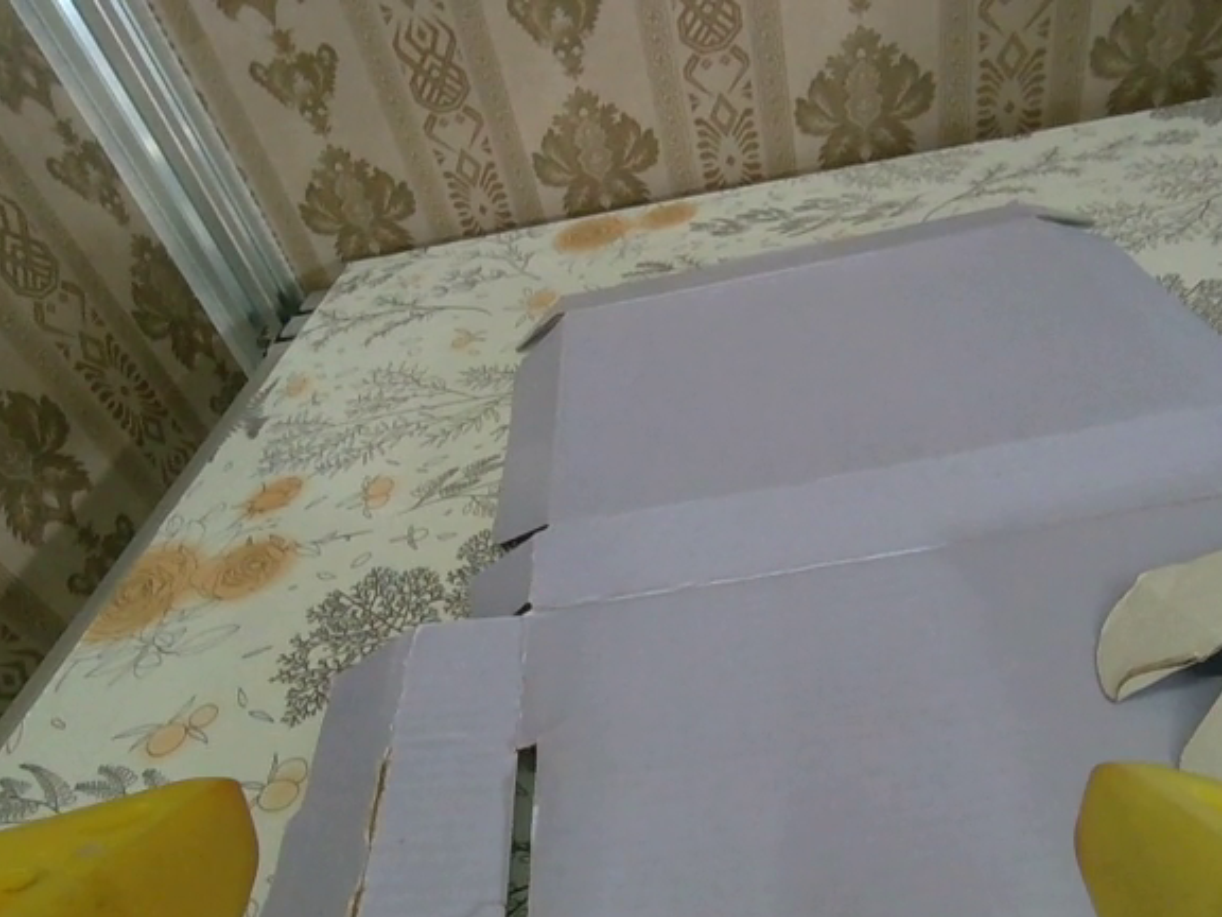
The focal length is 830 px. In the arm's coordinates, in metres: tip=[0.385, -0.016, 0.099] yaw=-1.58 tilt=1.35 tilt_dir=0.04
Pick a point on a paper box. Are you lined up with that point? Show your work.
Paper box: pixel (849, 493)
Going straight down, the gripper lands: below the picture
Error right in the picture ≈ 0.043 m
Error up in the picture ≈ 0.142 m
Picture right, in the arm's axes = (cos(yaw), sin(yaw)) = (cos(-1.58), sin(-1.58)) = (-0.009, -1.000)
Picture up, in the arm's axes = (-sin(yaw), cos(yaw)) = (1.000, -0.009)
Move = error right · picture right + error up · picture up = 0.043 · (-0.009, -1.000) + 0.142 · (1.000, -0.009) = (0.142, -0.044) m
Goal = tip + move = (0.385, -0.016) + (0.142, -0.044) = (0.527, -0.060) m
Distance to move = √(0.142² + (-0.044)²) = 0.149 m
Lined up (within 0.02 m)? 0.149 ≥ 0.02, so no
